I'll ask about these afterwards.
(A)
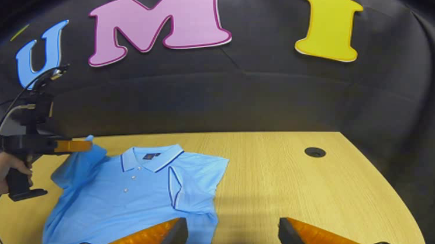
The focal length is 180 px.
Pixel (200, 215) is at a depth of 25.1 centimeters.
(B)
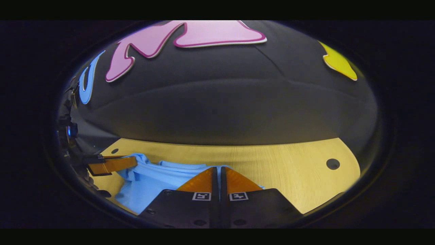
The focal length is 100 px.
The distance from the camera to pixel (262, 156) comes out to 26.9 centimeters.
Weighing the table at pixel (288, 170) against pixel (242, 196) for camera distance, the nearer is pixel (242, 196).
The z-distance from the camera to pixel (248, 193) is 7.0 centimeters.
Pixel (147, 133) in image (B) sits 31.7 centimeters from the camera.
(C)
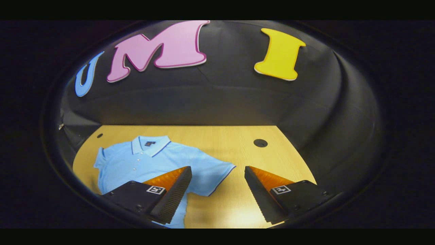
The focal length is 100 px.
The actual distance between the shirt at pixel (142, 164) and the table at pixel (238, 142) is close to 36.7 centimeters.
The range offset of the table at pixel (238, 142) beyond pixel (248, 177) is 26.0 centimeters.
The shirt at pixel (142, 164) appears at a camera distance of 25.9 centimeters.
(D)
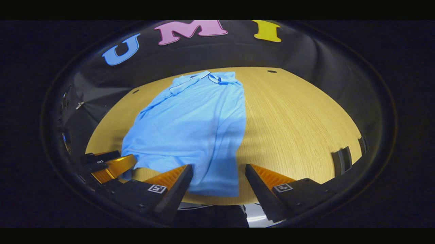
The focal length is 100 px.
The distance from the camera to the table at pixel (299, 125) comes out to 18.6 centimeters.
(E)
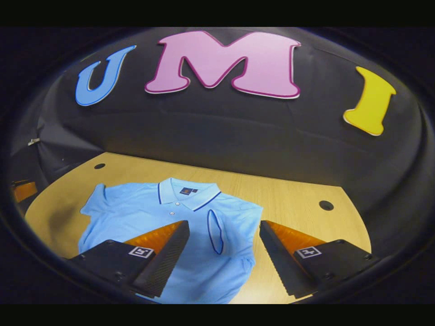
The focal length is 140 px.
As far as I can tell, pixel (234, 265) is 17.9 centimeters from the camera.
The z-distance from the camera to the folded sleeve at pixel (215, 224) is 27.5 centimeters.
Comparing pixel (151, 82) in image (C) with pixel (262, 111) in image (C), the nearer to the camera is pixel (151, 82) in image (C).
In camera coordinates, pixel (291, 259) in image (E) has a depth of 5.5 centimeters.
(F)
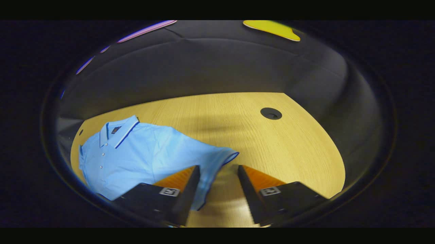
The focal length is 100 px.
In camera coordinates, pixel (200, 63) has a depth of 21.7 centimeters.
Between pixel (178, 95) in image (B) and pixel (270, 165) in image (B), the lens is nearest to pixel (178, 95) in image (B).
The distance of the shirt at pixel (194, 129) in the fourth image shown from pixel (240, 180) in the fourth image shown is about 14.9 centimeters.
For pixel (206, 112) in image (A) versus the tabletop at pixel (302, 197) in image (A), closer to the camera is the tabletop at pixel (302, 197) in image (A).
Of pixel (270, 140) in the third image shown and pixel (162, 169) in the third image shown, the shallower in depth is pixel (162, 169) in the third image shown.
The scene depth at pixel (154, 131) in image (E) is 41.7 centimeters.
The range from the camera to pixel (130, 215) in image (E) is 26.1 centimeters.
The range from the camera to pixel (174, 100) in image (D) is 32.5 centimeters.
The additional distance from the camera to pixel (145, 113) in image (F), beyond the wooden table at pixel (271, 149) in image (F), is 9.6 centimeters.
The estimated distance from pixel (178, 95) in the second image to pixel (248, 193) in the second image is 21.8 centimeters.
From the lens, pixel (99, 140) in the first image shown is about 58.9 centimeters away.
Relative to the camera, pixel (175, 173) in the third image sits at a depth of 11.8 centimeters.
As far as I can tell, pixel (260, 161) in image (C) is 29.6 centimeters from the camera.
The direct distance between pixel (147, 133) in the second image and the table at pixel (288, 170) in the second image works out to 47.6 centimeters.
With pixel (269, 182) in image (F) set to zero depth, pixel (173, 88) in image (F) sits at 19.8 centimeters.
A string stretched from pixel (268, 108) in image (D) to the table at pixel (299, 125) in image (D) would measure 9.9 centimeters.
